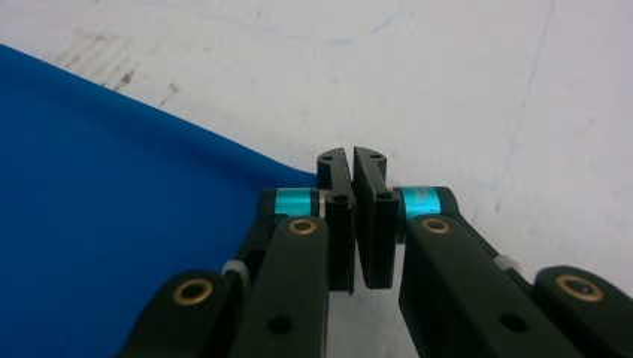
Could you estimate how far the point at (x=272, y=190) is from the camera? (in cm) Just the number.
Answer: 9.2
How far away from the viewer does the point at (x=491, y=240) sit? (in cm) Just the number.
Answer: 11.0
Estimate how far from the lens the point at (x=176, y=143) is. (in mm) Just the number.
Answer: 143
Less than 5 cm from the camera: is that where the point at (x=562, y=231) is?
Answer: Nope
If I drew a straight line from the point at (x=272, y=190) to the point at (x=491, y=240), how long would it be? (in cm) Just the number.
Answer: 7.7
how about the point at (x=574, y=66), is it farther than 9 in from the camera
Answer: Nope
